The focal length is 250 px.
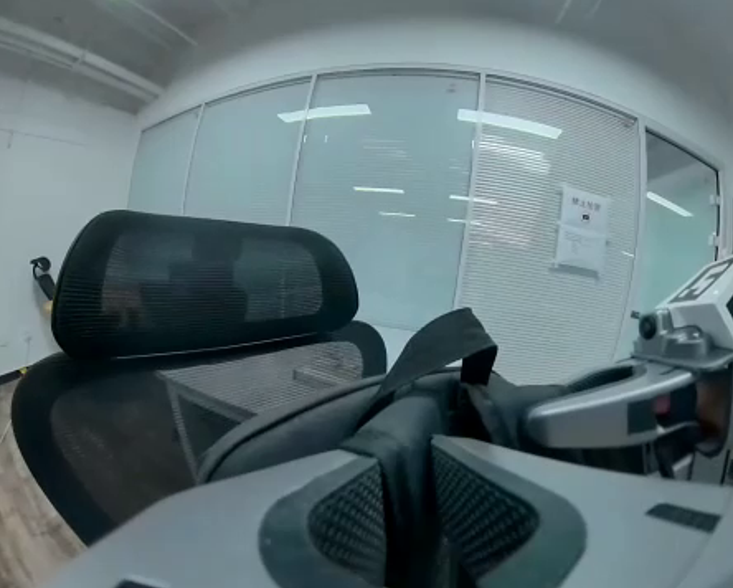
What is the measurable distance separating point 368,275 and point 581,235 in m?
1.263

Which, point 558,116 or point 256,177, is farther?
point 256,177

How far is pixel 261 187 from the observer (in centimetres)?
162.0

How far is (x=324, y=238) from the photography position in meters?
0.363

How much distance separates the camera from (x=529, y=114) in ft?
3.612

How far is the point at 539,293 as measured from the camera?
118.2cm

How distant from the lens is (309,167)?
150.9 cm

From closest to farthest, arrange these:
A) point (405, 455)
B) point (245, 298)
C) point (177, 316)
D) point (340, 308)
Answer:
point (405, 455), point (177, 316), point (245, 298), point (340, 308)

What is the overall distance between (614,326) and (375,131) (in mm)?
1871

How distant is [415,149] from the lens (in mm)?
1318

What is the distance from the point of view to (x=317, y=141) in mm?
1482

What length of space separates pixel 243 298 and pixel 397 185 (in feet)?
4.163

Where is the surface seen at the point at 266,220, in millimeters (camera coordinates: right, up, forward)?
(-668, 489, 1623)

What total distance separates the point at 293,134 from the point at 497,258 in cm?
151.6

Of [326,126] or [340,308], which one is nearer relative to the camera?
[340,308]

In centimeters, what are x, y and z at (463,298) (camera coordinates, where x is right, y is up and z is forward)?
(53.6, -1.9, 131.6)

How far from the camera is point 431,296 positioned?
1.365 m

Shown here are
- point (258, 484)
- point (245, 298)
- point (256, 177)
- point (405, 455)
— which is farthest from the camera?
point (256, 177)

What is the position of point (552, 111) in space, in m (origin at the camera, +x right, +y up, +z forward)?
(1.043, 1.127, 1.053)

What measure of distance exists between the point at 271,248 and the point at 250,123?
6.253 ft

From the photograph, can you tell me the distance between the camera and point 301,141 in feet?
4.967

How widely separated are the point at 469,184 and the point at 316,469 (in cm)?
147.4

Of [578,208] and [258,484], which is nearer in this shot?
[258,484]
